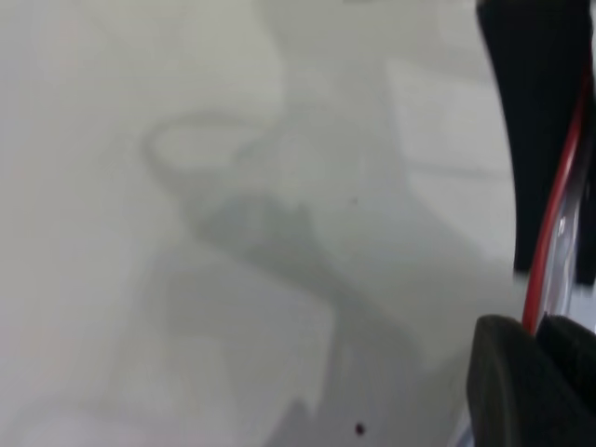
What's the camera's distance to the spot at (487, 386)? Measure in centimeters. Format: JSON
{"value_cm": 11.9}
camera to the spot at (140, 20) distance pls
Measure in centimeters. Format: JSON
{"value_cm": 31.1}
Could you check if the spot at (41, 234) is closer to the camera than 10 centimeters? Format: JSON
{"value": false}
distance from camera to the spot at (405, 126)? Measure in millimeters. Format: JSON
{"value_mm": 310}
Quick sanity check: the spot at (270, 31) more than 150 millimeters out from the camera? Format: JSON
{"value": true}
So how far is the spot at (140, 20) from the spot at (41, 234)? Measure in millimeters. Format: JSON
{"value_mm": 133}
